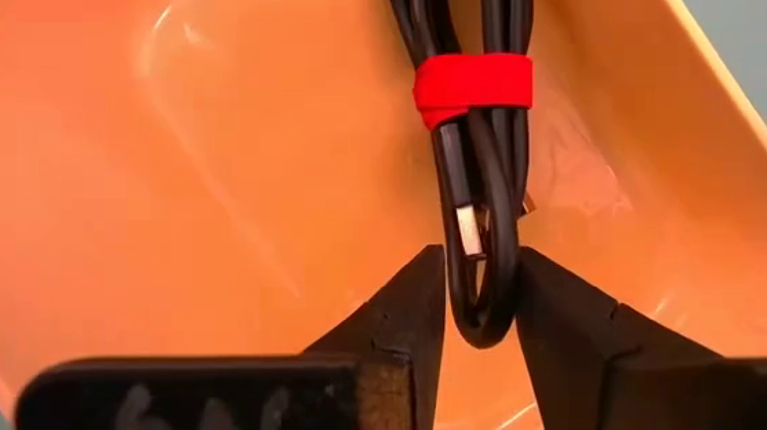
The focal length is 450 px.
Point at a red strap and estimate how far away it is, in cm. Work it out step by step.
Position in the image: (461, 80)
Edges: (414, 96), (531, 71)
Size in the image = sqrt((531 - 414)^2 + (96 - 71)^2) = 120 px
True size: about 2.8 cm
Distance from the camera = focal length * true size / size in the image = 450 * 2.8 / 120 = 10.5 cm
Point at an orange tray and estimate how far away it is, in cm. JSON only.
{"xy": [217, 203], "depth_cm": 14.0}
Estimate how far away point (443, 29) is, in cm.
12.7
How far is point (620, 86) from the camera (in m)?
0.134
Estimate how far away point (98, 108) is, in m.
0.122
